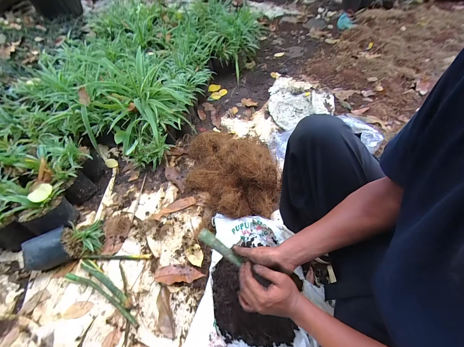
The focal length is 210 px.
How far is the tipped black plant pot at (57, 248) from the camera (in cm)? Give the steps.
Edge pixels: (22, 258), (103, 231)
True span ≈ 29.9 cm
Span in the image = √((103 − 22)² + (258 − 231)²) = 85 px
Depth = focal length × true span / span in the image = 210 × 29.9 / 85 = 73.9 cm
